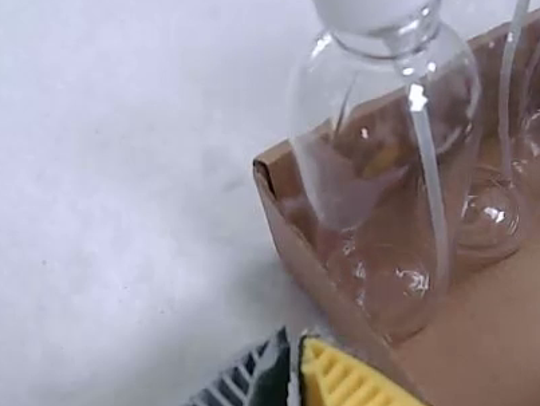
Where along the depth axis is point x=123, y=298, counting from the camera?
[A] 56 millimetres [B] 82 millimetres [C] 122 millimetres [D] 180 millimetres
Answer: D
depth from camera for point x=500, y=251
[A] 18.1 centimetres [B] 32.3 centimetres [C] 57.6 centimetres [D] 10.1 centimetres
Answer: A
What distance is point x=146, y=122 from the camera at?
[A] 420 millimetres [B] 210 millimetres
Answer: B
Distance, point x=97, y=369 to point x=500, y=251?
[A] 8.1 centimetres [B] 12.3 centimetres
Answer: B
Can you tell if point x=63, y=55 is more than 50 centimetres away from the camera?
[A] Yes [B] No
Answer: B
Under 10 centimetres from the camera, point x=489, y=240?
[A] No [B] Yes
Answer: A
